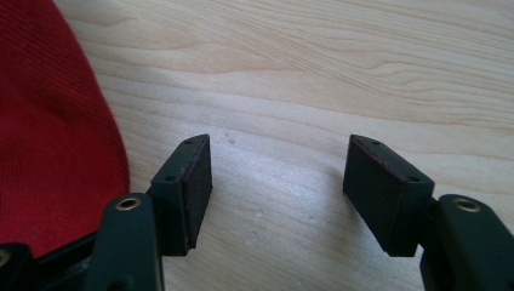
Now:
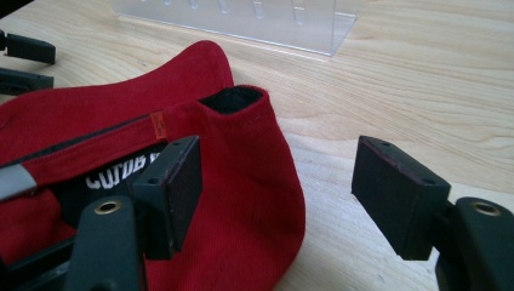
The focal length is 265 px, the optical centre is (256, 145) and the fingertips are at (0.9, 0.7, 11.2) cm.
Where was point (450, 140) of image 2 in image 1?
[342, 67]
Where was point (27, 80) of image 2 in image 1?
out of view
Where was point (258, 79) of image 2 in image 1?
[122, 4]
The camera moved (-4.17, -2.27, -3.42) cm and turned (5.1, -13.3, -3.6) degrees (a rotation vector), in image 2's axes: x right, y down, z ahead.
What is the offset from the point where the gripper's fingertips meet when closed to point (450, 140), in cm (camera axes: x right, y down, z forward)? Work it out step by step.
In image 1: (342, 67)
Lens distortion: small
Without the rotation = (342, 67) rotated by (-5.1, 13.3, 3.6) degrees = (419, 93)
Parallax in y = 93 - 140 = -47 px
Pixels from centre = 93 - 145 = -52 px
Depth = (focal length × move down - pixels from centre × move ahead) / parallax = (265 × (-2.27) - (-52) × (-3.42)) / (-47) = (-601.55 - 177.84) / (-47) = -779.39 / (-47) = 16.6 cm
Right of the camera = (x - centre x) × depth / focal length = (450 - 256) × 16.6 / 265 = 12.2 cm
Down from the camera = (y - centre y) × depth / focal length = (140 - 145) × 16.6 / 265 = -0.3 cm
From the fingertips = (right, down, depth) - fingertips = (12.2, -0.3, 16.6) - (0.9, 0.7, 11.2) = (11.3, -1.0, 5.4) cm
Is that point where the fingertips would close? no
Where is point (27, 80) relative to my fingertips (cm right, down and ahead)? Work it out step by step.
In image 1: out of view, so can't triangulate
Depth by eye ≈ 24.1 cm
Right of the camera ≈ -21.1 cm
Down from the camera ≈ -6.0 cm
From the fingertips = (right, down, depth) - fingertips = (-21.1, -6.0, 24.1) - (0.9, 0.7, 11.2) = (-22.0, -6.7, 12.9) cm
Is that point where the fingertips would close? no
